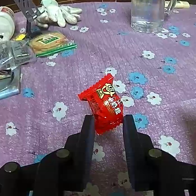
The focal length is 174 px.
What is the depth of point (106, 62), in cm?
28.8
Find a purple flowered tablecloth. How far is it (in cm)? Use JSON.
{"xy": [186, 65], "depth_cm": 27.3}
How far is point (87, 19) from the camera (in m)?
0.45
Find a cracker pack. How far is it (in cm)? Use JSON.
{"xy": [50, 41], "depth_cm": 33.4}
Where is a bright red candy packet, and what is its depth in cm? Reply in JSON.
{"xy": [103, 103], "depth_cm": 12.3}
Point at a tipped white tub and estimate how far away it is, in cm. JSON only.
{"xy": [0, 24], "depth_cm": 35.1}
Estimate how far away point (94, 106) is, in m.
0.12
